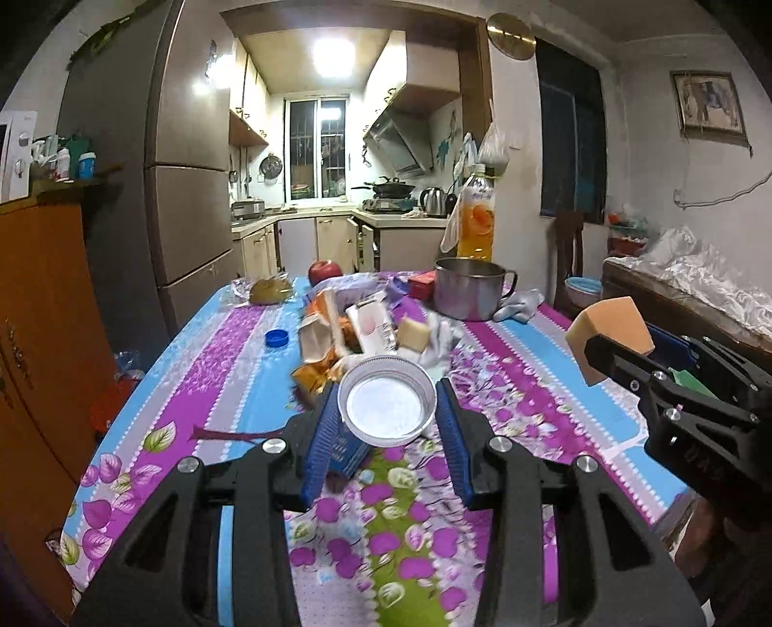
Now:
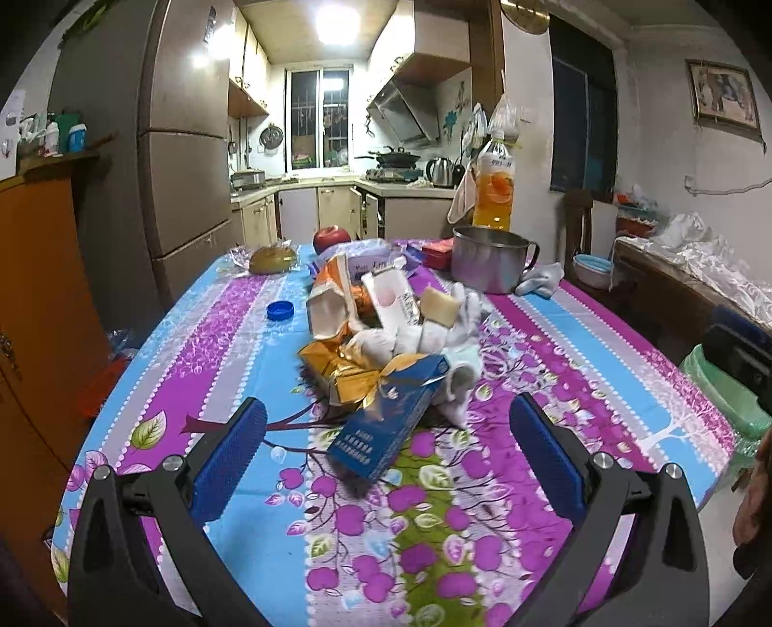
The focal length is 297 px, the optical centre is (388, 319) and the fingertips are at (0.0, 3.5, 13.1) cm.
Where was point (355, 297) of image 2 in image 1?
[342, 326]
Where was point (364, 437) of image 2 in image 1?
[341, 441]
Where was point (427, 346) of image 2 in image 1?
[400, 368]
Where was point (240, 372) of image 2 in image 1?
[241, 390]
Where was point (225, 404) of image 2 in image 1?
[228, 416]
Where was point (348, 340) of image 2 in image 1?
[333, 364]
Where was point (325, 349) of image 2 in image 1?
[314, 371]
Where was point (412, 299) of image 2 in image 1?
[390, 328]
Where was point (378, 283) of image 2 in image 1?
[361, 314]
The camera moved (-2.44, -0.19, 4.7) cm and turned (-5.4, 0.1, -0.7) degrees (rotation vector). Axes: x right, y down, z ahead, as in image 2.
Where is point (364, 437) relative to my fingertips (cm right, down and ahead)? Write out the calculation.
Match in image 1: (341, 441)
Lens distortion: too large to triangulate
Estimated depth ≈ 19.4 cm
Right of the camera ≈ -1.7 cm
Down from the camera ≈ 8.2 cm
From the fingertips = (right, down, depth) - fingertips = (-1.7, 8.2, 19.4) - (0.0, 3.5, 13.1) = (-1.7, 4.7, 6.3) cm
Between the fingers? no
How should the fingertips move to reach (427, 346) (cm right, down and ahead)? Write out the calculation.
Match in image 1: (400, 368)
Lens distortion: small
With the camera's turn undone = (400, 368) rotated by (5.4, -0.1, 0.7) degrees = (399, 340)
Disparity in x = 399 - 427 = -28 px
Pixels from centre = 399 - 388 = 11 px
Depth = (focal length × move right - pixels from centre × move ahead) / disparity = (297 × (-2.44) - 11 × 4.7) / (-28) = (-724.68 - 51.7) / (-28) = -776.38 / (-28) = 27.7 cm
Right of the camera = (x - centre x) × depth / focal length = (427 - 388) × 27.7 / 297 = 3.6 cm
Down from the camera = (y - centre y) × depth / focal length = (346 - 319) × 27.7 / 297 = 2.5 cm
From the fingertips = (right, down, depth) - fingertips = (3.6, 2.5, 27.7) - (0.0, 3.5, 13.1) = (3.6, -1.0, 14.6) cm
Between the fingers? no
